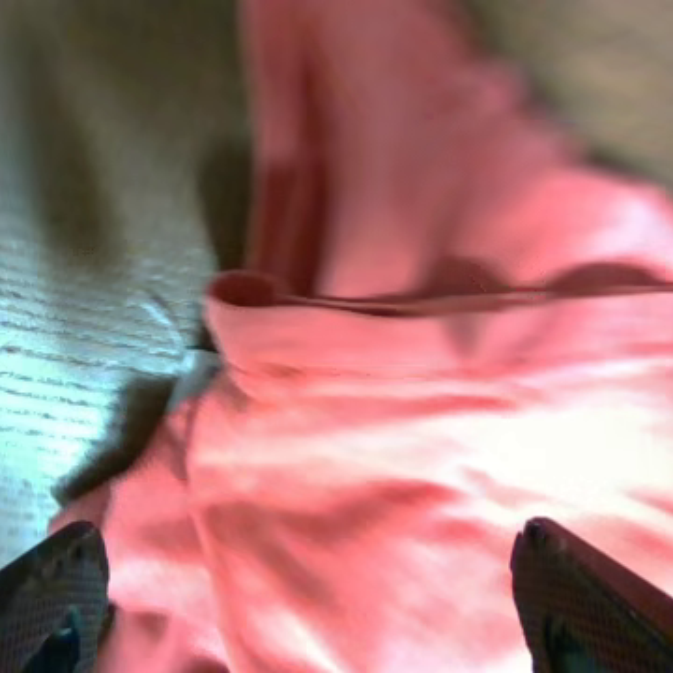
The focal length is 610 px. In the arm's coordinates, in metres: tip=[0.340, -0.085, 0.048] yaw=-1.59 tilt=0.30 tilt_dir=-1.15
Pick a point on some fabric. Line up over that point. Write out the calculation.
Fabric: pixel (513, 354)
Going straight down, the gripper lands at: (246, 408)
Offset right in the image ≈ 0.069 m
Offset up in the image ≈ 0.008 m
Image right, in the arm's axes = (cos(yaw), sin(yaw)) = (cos(-1.59), sin(-1.59)) = (-0.019, -1.000)
Image up, in the arm's axes = (-sin(yaw), cos(yaw)) = (1.000, -0.019)
Move = offset right × image right + offset up × image up = 0.069 × (-0.019, -1.000) + 0.008 × (1.000, -0.019) = (0.007, -0.069) m
New position = tip + move = (0.340, -0.085) + (0.007, -0.069) = (0.347, -0.154) m
Distance to move = √(0.007² + (-0.069)²) = 0.069 m
Lined up before moving (within 0.02 m)? 0.069 ≥ 0.02, so no
